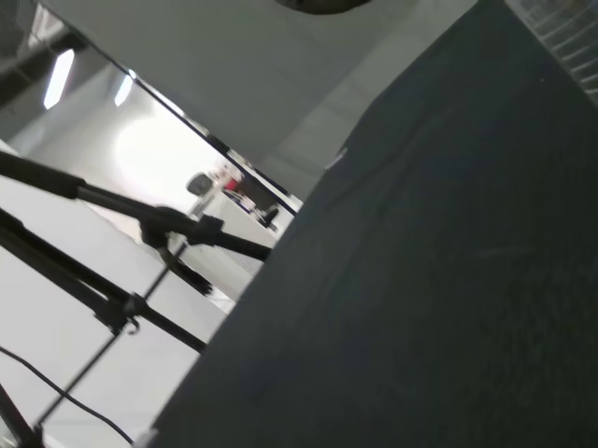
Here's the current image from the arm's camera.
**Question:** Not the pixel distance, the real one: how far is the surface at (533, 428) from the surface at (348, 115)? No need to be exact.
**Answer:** 1.9 meters.

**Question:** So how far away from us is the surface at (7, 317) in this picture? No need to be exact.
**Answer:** 1.9 meters.

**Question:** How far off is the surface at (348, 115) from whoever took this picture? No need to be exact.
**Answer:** 2.0 meters.

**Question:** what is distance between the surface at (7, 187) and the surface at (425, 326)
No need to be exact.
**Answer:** 2.3 meters.

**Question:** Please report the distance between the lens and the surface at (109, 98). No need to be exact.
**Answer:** 7.1 meters.

